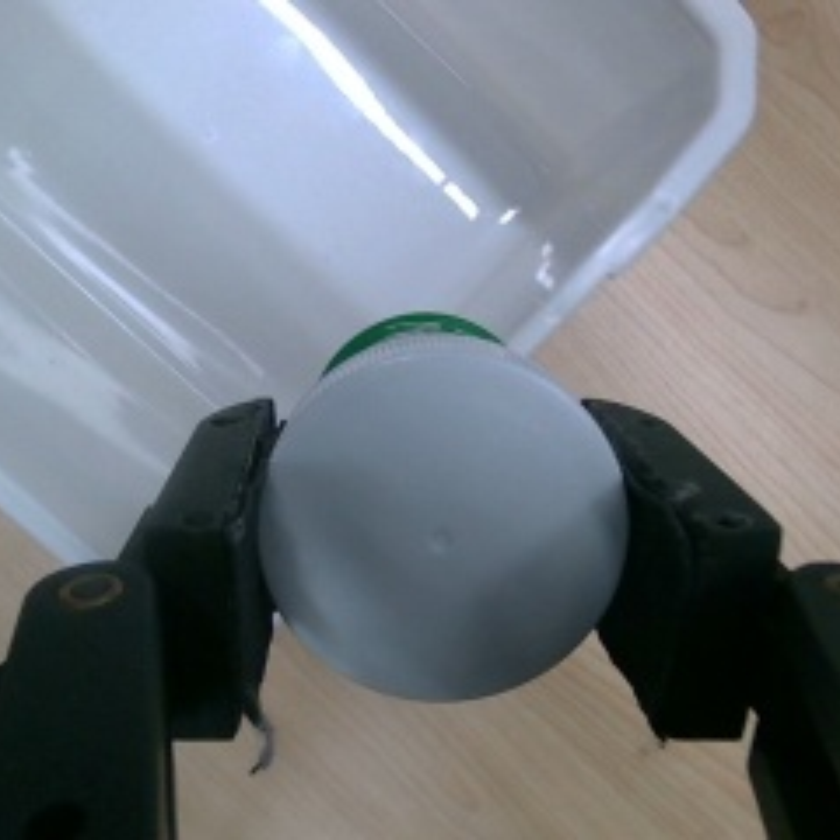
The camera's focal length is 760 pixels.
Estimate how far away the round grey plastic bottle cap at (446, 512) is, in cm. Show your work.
Actual size ≈ 4.0 cm
Opposite edges: (334, 663), (548, 377)
Size in the image = sqrt((548 - 334)^2 + (663 - 377)^2) = 357 px
Distance = focal length * actual size / size in the image = 760 * 4.0 / 357 = 8.5 cm
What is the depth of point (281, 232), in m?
0.278
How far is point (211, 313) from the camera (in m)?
0.283
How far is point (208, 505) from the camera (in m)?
0.077
